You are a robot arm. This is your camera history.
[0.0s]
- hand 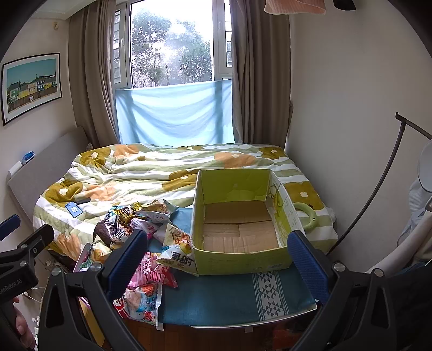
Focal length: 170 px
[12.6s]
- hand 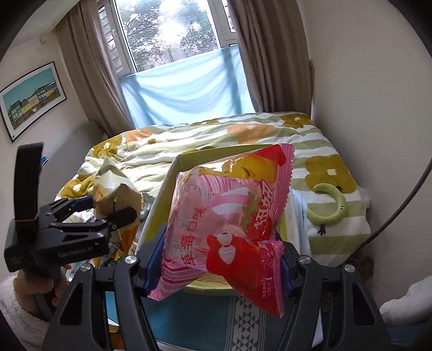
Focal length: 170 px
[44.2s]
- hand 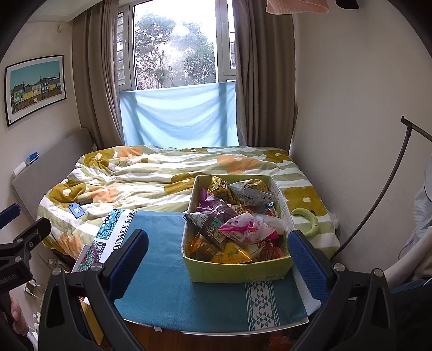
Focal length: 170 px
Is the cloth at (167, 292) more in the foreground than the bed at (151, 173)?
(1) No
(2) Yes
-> (2) Yes
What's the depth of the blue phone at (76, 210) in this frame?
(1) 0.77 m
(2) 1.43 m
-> (1) 0.77 m
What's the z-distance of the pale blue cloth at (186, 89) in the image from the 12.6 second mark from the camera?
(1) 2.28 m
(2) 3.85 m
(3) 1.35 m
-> (3) 1.35 m
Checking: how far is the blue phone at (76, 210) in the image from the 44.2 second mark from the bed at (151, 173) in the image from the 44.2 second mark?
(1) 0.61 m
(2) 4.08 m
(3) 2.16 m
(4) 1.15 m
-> (1) 0.61 m
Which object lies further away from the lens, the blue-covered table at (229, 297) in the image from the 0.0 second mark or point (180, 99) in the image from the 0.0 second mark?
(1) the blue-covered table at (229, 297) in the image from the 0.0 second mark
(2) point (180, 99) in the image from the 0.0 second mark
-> (2) point (180, 99) in the image from the 0.0 second mark
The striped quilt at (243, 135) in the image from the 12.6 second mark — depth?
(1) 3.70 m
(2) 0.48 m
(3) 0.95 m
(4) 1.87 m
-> (3) 0.95 m
